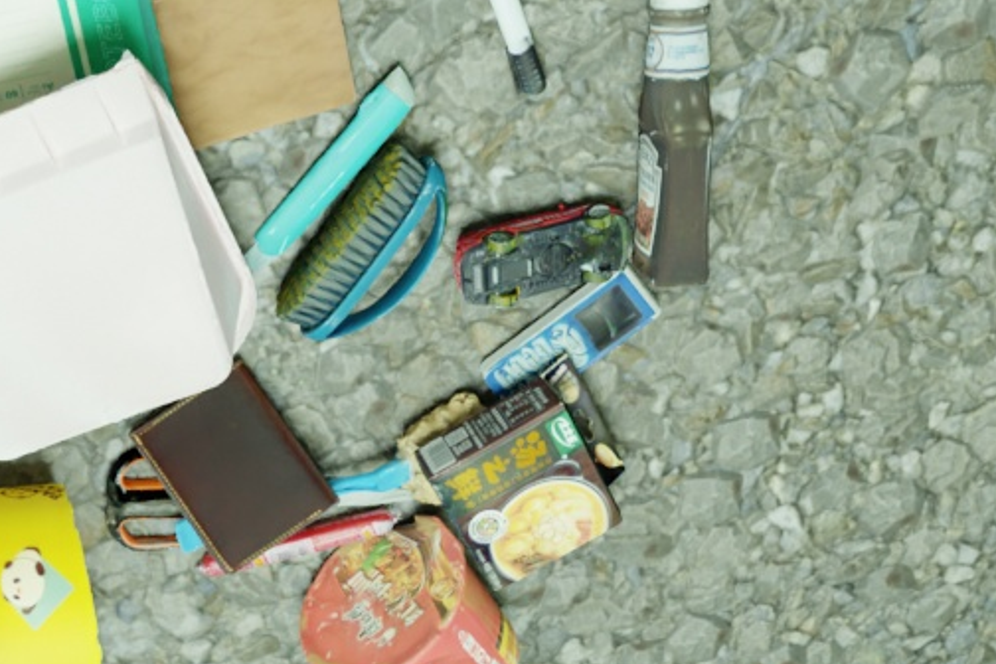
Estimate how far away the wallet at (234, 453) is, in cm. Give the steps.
Edges: (182, 400), (280, 542)
Real span ≈ 11.8 cm
Span in the image = √((280 - 182)² + (542 - 400)²) = 173 px
Focal length ≈ 1810 px
Distance from the camera = focal length × real span / span in the image = 1810 × 11.8 / 173 = 123.5 cm
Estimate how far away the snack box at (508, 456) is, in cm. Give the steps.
Edges: (444, 517), (603, 420)
Real span ≈ 12.8 cm
Span in the image = √((603 - 444)² + (517 - 420)²) = 186 px
Distance from the camera = focal length × real span / span in the image = 1810 × 12.8 / 186 = 124.6 cm
